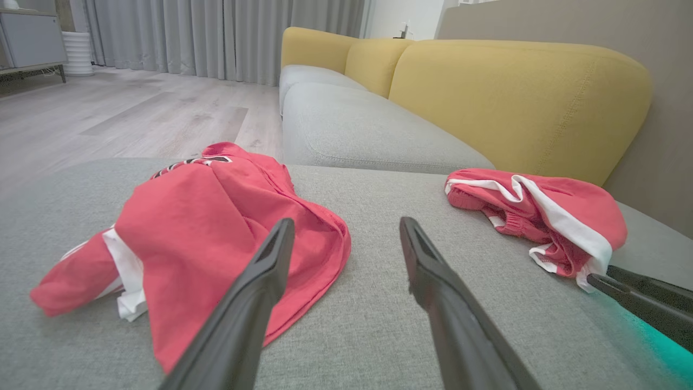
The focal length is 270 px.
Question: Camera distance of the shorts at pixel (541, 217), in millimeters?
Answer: 289 millimeters from the camera.

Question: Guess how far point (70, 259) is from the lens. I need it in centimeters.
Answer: 15.0 centimeters from the camera.

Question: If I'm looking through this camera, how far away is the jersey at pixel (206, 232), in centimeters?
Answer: Around 17.2 centimeters.

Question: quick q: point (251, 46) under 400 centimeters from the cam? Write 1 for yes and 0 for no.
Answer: 1

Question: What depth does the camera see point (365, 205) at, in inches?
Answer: 12.7 inches from the camera.

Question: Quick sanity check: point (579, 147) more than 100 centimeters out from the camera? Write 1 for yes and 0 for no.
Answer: 0

